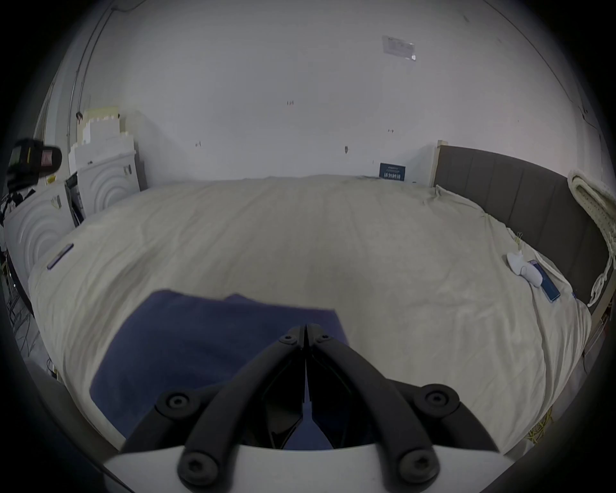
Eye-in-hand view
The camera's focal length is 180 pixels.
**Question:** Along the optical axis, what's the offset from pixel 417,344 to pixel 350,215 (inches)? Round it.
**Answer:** The front-to-back separation from pixel 417,344 back to pixel 350,215 is 12 inches.

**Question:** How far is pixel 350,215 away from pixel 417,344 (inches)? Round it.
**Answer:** In the real scene, pixel 350,215 and pixel 417,344 are separated by 14 inches, point to point.

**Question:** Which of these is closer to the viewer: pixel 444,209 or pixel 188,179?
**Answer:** Of pixel 444,209 and pixel 188,179, nearest the camera position is pixel 444,209.

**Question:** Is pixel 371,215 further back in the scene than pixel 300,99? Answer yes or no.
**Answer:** no

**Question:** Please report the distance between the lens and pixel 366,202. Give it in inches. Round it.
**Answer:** The camera depth at pixel 366,202 is 22 inches.

